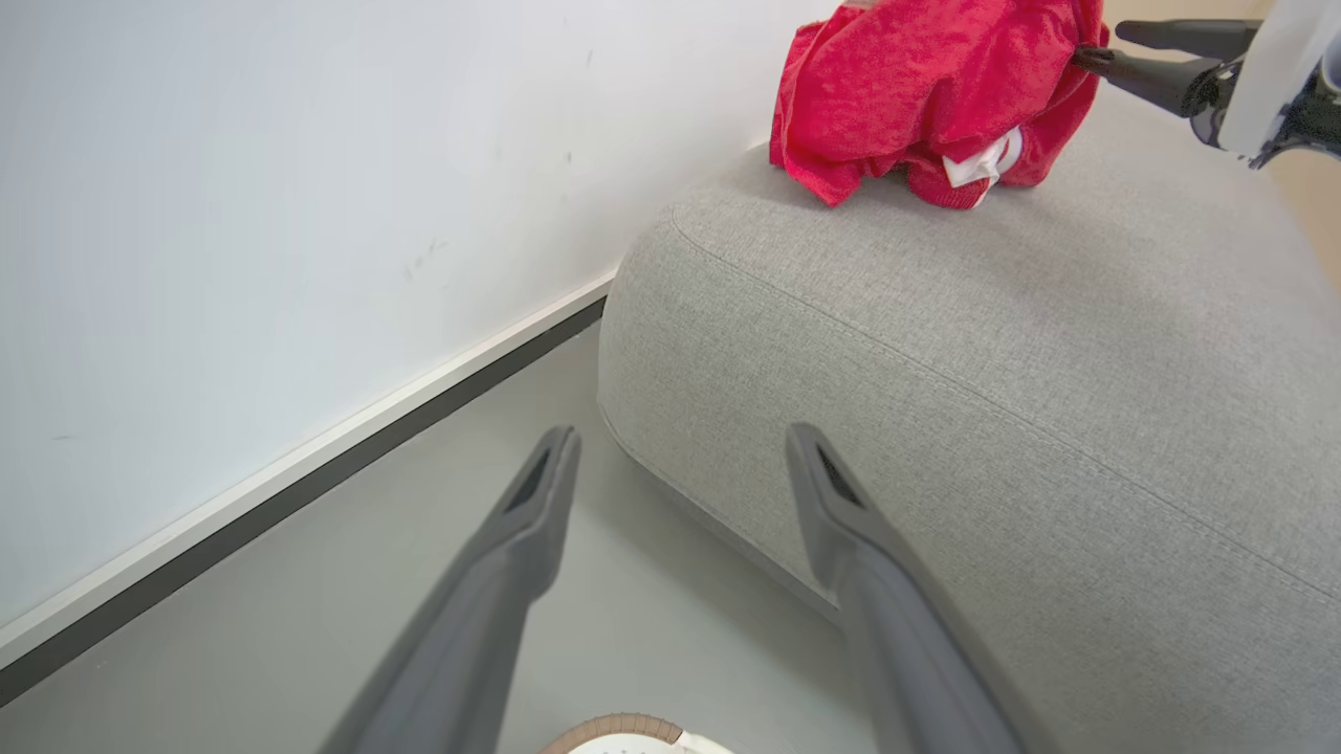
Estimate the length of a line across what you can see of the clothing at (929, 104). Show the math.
Actual size ≈ 21.8 cm
Edge pixels: (776, 104), (1091, 104)
Size in the image = 1091 − 776 = 315 px
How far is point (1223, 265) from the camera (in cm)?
35.6
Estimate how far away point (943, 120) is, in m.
0.321
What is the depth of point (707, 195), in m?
0.399
